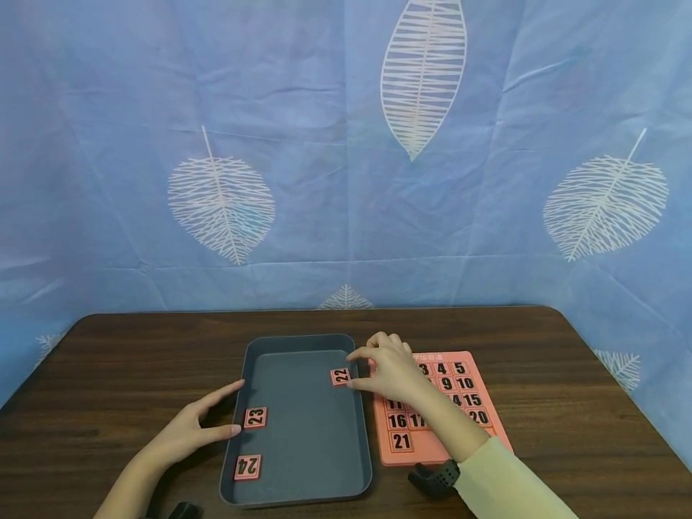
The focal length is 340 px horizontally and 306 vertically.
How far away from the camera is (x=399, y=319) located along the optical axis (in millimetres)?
695

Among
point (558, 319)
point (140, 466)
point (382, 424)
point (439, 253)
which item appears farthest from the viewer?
point (558, 319)

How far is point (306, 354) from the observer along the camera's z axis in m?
0.606

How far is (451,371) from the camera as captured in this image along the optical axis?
58.6cm

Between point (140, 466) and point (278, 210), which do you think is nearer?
point (140, 466)

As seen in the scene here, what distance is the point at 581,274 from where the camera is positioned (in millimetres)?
653

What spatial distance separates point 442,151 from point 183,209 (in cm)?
41.7

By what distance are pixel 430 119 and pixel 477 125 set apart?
0.246ft

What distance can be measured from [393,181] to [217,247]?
1.080 feet

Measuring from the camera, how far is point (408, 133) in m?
0.492

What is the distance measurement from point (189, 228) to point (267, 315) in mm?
265

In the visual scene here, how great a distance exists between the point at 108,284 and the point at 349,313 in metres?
0.468

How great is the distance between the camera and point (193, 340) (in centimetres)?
65.2

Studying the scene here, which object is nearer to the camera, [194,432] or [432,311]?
[194,432]

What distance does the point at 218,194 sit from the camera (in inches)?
21.64

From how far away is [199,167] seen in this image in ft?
1.683

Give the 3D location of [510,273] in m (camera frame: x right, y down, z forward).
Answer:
(0.333, 0.031, 0.694)

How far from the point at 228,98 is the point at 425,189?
32.1 centimetres

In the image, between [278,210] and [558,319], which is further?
[558,319]

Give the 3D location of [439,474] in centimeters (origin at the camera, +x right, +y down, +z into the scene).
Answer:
(11.0, 28.0, 40.2)

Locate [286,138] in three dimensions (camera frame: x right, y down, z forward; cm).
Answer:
(-8.4, -19.1, 49.0)

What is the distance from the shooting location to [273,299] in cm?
72.3

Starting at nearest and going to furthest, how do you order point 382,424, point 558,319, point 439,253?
point 382,424 → point 439,253 → point 558,319
